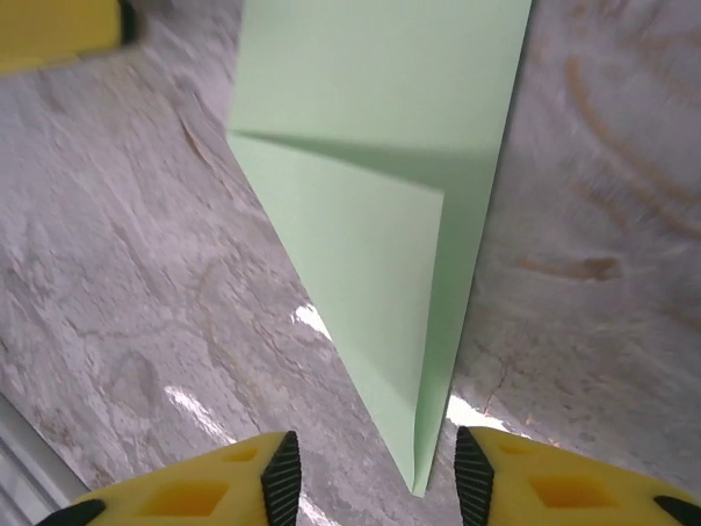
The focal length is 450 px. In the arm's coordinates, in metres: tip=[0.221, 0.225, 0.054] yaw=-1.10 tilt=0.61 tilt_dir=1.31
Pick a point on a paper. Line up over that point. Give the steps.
Paper: at (365, 130)
Spot straight below the gripper: (445, 394)
Offset right in the picture ≈ -0.023 m
Offset up in the picture ≈ 0.078 m
Picture right, in the arm's axes = (cos(yaw), sin(yaw)) = (cos(-1.10), sin(-1.10)) = (0.454, -0.891)
Picture up, in the arm's axes = (-sin(yaw), cos(yaw)) = (0.891, 0.454)
Move = offset right × picture right + offset up × picture up = -0.023 × (0.454, -0.891) + 0.078 × (0.891, 0.454) = (0.059, 0.056) m
New position = tip + move = (0.221, 0.225) + (0.059, 0.056) = (0.280, 0.281) m
Length of the move = √(0.059² + 0.056²) = 0.081 m
Already lined up (within 0.02 m)? 0.081 ≥ 0.02, so no
